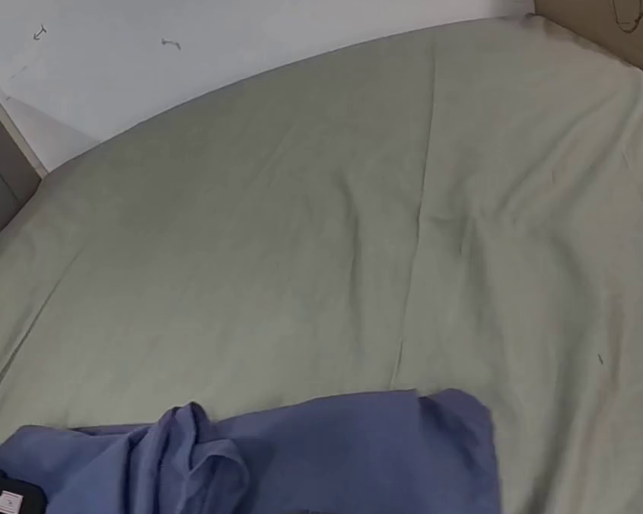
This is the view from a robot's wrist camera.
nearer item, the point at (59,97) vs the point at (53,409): point at (53,409)
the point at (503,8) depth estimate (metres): 0.958
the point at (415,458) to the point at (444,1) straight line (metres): 1.103
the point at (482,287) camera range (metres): 0.302
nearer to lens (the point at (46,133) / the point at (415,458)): point at (415,458)
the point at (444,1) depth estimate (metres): 0.964
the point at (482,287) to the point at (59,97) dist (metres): 1.305
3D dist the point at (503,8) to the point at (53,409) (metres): 1.235
